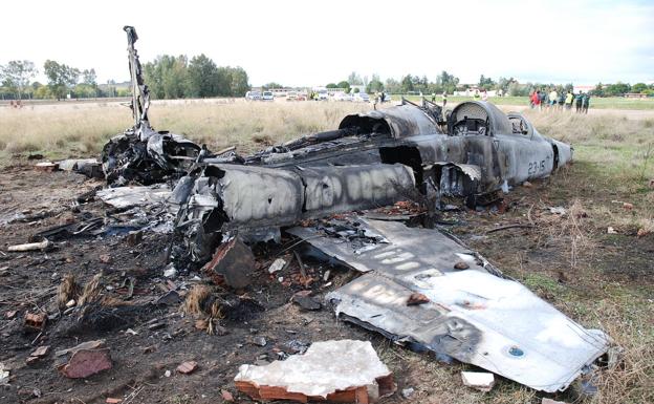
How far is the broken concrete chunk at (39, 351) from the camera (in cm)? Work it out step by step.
Opposite edges: (30, 354), (50, 347)
Actual size ~ 18.7 cm
Apparent size = sqrt((50 - 30)**2 + (354 - 347)**2) = 21 px
Focal length ~ 500 px
Distance = focal length * actual size / apparent size = 500 * 18.7 / 21 = 445.2 cm
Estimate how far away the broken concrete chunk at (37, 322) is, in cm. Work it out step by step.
Opposite edges: (24, 321), (46, 321)
Actual size ~ 21.8 cm
Apparent size = 46 - 24 = 22 px
Distance = focal length * actual size / apparent size = 500 * 21.8 / 22 = 495.5 cm
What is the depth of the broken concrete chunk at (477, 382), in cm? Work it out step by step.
Opposite edges: (461, 380), (494, 382)
Actual size ~ 25.3 cm
Apparent size = sqrt((494 - 461)**2 + (382 - 380)**2) = 33 px
Distance = focal length * actual size / apparent size = 500 * 25.3 / 33 = 383.3 cm
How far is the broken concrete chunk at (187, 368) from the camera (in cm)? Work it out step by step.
Opposite edges: (176, 369), (198, 366)
Actual size ~ 18.4 cm
Apparent size = sqrt((198 - 176)**2 + (369 - 366)**2) = 22 px
Distance = focal length * actual size / apparent size = 500 * 18.4 / 22 = 418.2 cm
